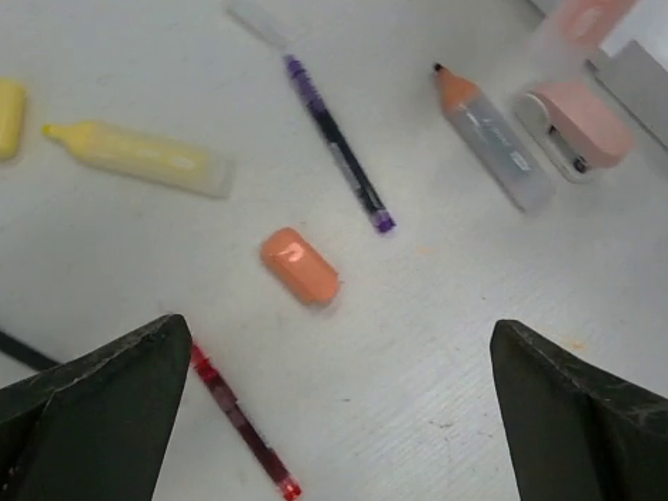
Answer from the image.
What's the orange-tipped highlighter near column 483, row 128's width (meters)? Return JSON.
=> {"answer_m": 0.024}
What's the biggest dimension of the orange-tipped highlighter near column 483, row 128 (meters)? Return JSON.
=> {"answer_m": 0.103}
